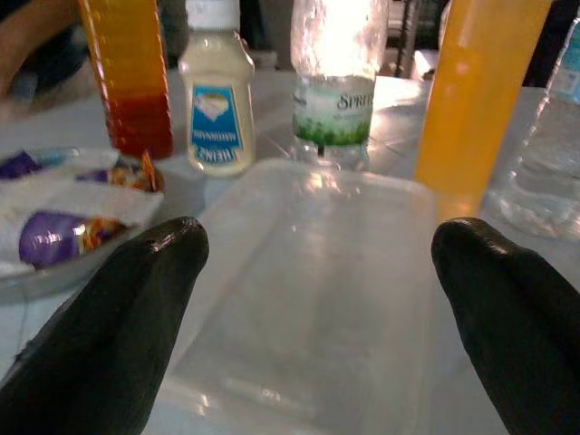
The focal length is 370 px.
Operator: I'm trying to figure out if point 182,249 or the small white bottle at pixel 217,101 is closer to the camera. Which? Reply in plain English.
Robot: Of point 182,249 and the small white bottle at pixel 217,101, the one in front from the camera's view is point 182,249.
Operator: Is distance camera to point 257,329 smaller than 10 cm?
Robot: No.
Operator: What distance separates the green label at pixel 336,91 from the camera? Reply in plain English.
Robot: Relative to the camera, the green label at pixel 336,91 sits at a depth of 26 cm.
Operator: Estimate how far from the lens point 284,178 is. Reply in plain English.
Robot: The depth of point 284,178 is 30 cm.
Operator: Which has the larger distance to the camera, point 314,130 or point 155,323? Reply in plain English.
Robot: From the camera's viewpoint, the farther of point 314,130 and point 155,323 is point 314,130.
Operator: Of point 18,288 and point 517,349, which has the smaller depth? Reply in plain English.
Robot: For point 18,288 versus point 517,349, closer to the camera is point 517,349.
